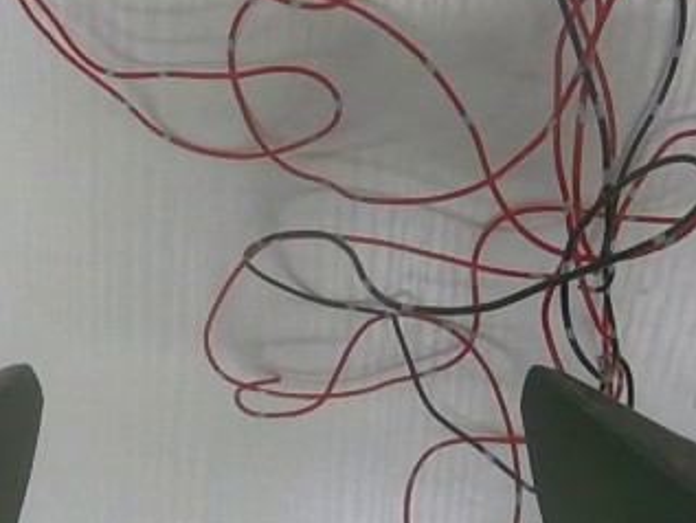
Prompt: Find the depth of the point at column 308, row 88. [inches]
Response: 8.8 in

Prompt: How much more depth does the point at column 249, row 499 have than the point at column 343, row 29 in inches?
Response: 1.9 in

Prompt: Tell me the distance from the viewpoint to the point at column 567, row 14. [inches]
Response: 8.2 in

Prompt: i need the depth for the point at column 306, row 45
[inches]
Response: 8.6 in

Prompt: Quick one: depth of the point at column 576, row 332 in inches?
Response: 9.1 in

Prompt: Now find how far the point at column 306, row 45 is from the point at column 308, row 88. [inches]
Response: 0.4 in

